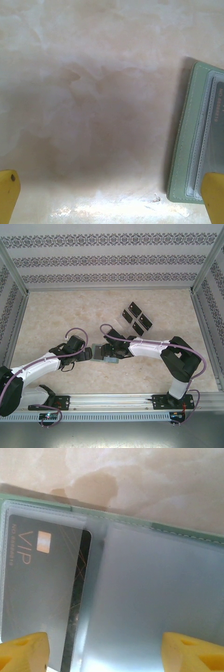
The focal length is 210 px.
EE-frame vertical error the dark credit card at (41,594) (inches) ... 0.2 up
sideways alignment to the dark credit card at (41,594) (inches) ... 1.4 to the left
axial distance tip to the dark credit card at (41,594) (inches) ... 1.2
